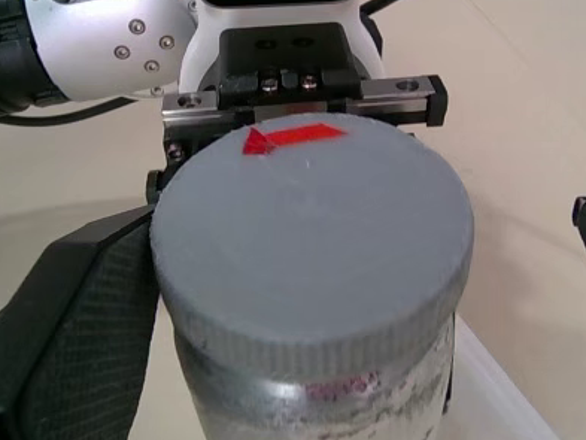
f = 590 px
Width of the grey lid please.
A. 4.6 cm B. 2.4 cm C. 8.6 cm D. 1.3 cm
A

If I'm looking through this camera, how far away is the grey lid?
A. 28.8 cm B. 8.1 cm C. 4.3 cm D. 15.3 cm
B

